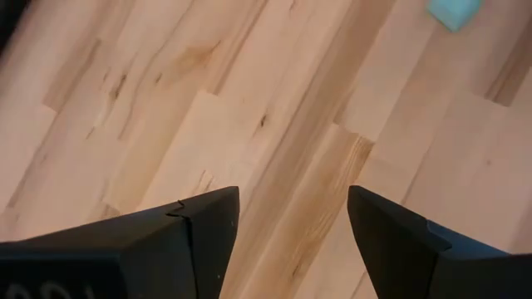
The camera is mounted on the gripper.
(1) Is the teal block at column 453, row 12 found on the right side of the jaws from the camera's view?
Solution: yes
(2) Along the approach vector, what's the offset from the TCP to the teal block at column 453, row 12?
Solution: 0.175 metres
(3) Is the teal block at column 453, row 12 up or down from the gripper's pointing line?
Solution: up
